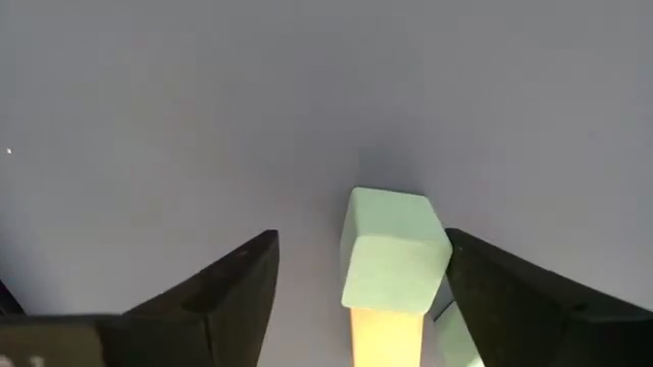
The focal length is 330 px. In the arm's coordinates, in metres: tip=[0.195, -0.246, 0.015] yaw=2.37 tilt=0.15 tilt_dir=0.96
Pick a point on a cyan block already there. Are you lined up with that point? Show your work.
Cyan block already there: pixel (395, 246)
Where the gripper would land: (359, 244)
Error right in the image ≈ 0.008 m
Error up in the image ≈ 0.009 m
Image right, in the arm's axes = (cos(yaw), sin(yaw)) = (cos(2.37), sin(2.37)) = (-0.717, 0.697)
Image up, in the arm's axes = (-sin(yaw), cos(yaw)) = (-0.697, -0.717)
Move = error right × image right + error up × image up = 0.008 × (-0.717, 0.697) + 0.009 × (-0.697, -0.717) = (-0.012, -0.001) m
New position = tip + move = (0.195, -0.246) + (-0.012, -0.001) = (0.183, -0.247) m
Distance to move = √((-0.012)² + (-0.001)²) = 0.012 m
Lined up (within 0.02 m)? 0.012 < 0.02, so yes
